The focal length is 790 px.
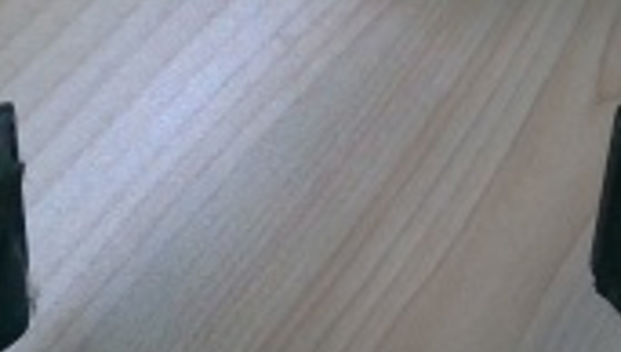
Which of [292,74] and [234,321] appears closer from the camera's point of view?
[234,321]

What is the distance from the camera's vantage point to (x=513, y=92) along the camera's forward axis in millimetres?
170

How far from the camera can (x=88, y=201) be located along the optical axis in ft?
0.47

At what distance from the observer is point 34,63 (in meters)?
0.15

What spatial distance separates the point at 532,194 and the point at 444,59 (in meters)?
0.03

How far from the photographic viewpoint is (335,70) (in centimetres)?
16.3

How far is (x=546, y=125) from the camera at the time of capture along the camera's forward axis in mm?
169

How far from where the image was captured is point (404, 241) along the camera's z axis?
6.03 inches

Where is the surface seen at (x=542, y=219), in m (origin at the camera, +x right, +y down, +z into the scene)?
(0.045, 0.008, 0.161)

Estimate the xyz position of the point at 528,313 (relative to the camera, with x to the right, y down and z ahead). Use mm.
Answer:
(40, 26, 153)

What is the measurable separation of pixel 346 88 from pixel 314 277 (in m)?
0.04

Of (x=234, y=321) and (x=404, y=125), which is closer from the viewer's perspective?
(x=234, y=321)

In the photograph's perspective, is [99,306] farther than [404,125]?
No

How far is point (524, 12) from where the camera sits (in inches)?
7.04

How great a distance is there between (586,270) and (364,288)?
0.04 metres

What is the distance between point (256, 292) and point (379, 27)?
64 millimetres

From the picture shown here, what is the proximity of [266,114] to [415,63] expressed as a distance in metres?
0.04

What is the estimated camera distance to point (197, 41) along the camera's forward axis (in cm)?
15.9

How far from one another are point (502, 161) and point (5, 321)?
0.11 meters

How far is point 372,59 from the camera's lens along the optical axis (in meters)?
0.17

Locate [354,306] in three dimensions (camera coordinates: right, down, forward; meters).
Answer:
(0.008, 0.024, 0.146)
